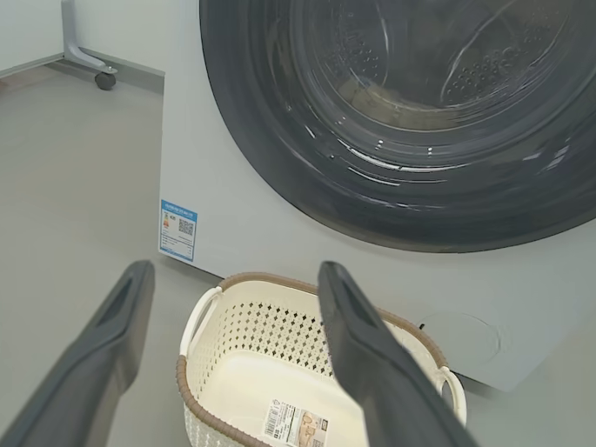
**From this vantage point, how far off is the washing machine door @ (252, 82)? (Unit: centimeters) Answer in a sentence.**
The depth of the washing machine door @ (252, 82) is 48.6 centimeters.

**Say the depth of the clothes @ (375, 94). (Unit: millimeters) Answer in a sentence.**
The depth of the clothes @ (375, 94) is 517 millimeters.

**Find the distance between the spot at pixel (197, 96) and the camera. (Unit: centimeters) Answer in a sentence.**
In camera coordinates, the spot at pixel (197, 96) has a depth of 53.7 centimeters.

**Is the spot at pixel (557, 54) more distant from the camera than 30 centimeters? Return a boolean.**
True

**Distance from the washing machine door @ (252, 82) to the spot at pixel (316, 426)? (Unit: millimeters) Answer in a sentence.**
A straight line from the spot at pixel (316, 426) to the washing machine door @ (252, 82) would be 446 millimeters long.

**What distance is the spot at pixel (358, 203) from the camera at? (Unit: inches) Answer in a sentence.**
The distance from the camera to the spot at pixel (358, 203) is 20.3 inches.

